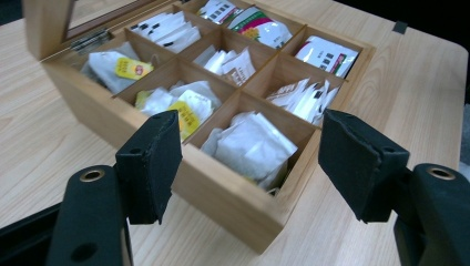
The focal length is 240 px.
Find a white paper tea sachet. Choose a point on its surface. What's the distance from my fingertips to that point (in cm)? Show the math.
Where the fingertips would meet: at (245, 122), depth ~ 10.8 cm
White paper tea sachet: at (249, 146), depth ~ 16.7 cm
Ahead = object depth - fingertip depth = 16.7 - 10.8 = 5.9 cm
Right of the fingertips ~ 0.6 cm
Down from the fingertips ~ 1.4 cm
Distance = sqrt(ahead**2 + right**2 + down**2) = sqrt(5.9**2 + 0.6**2 + 1.4**2) = 6.1 cm
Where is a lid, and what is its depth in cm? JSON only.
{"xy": [61, 19], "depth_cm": 15.4}
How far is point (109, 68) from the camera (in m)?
0.207
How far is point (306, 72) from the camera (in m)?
0.231
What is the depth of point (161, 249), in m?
0.186
